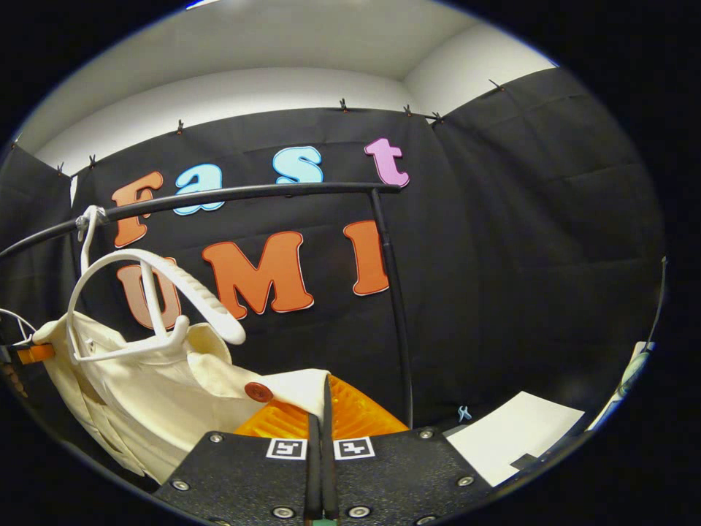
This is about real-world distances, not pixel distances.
Measured point to point, point (423, 126) and point (136, 219) are 59.1 inches apart.
The camera is separated from point (136, 219) by 24.6 inches.
distance from point (388, 337) to point (416, 391) is roughly 15.6 inches
The camera is separated from point (423, 126) by 41.3 inches.
Relative to the camera, point (388, 337) sits at a depth of 35.2 inches.
The scene depth at point (431, 146) is 40.8 inches.
The Euclidean distance from point (431, 146) to point (336, 164) measures 22.2 inches.
